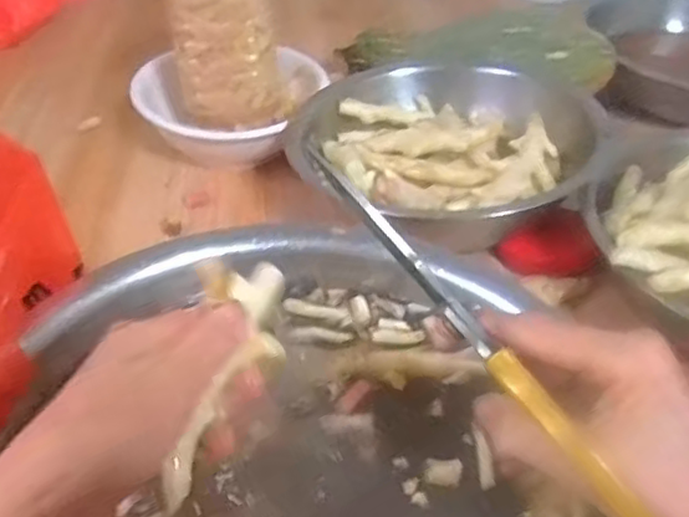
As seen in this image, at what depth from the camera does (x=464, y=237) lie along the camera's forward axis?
0.636 metres

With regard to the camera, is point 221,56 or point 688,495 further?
point 221,56

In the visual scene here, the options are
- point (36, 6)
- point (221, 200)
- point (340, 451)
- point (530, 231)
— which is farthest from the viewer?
point (36, 6)

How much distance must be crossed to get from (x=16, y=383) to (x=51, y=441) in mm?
139

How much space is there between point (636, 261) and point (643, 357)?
237mm

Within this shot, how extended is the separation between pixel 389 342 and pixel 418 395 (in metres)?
0.042

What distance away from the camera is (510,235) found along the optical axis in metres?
0.626

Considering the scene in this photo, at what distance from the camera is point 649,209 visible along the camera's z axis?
21.63 inches

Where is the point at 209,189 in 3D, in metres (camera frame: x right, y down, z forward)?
(-0.130, -0.066, 0.693)

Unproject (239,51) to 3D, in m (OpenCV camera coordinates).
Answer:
(-0.098, -0.192, 0.672)

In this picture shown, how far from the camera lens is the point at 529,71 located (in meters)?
0.738

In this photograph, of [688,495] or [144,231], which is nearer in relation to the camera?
[688,495]

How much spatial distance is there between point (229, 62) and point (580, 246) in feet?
1.177

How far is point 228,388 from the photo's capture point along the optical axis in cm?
33.3

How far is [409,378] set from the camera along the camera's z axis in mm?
431

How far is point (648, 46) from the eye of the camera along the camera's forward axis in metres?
0.914

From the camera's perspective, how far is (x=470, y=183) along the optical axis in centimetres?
63.6

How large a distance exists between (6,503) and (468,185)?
0.476 metres

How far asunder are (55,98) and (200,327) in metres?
0.658

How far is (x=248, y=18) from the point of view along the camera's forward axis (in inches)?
25.98

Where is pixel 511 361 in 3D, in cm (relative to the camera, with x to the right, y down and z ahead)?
(6.9, 4.3, 29.7)

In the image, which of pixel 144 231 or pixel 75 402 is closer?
pixel 75 402

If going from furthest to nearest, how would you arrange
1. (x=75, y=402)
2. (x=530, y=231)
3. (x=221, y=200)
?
(x=221, y=200)
(x=530, y=231)
(x=75, y=402)
